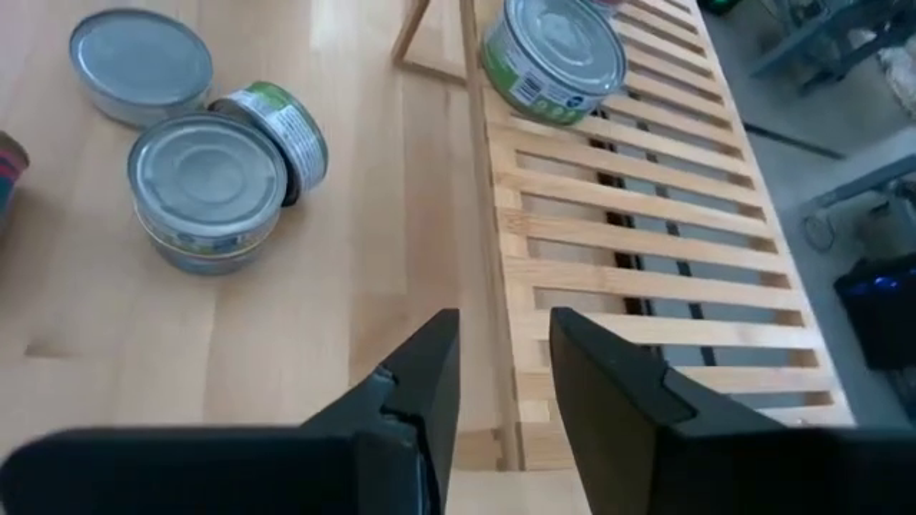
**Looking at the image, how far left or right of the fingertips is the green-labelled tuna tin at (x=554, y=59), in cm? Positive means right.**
4.5

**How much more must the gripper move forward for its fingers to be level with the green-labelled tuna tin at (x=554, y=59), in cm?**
18.4

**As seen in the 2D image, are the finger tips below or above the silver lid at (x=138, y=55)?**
below

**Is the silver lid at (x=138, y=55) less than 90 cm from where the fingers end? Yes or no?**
yes

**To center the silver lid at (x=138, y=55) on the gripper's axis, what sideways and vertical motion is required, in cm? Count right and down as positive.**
-23.7, -7.7

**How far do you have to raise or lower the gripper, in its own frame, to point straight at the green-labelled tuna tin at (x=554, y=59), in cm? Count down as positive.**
-6.9

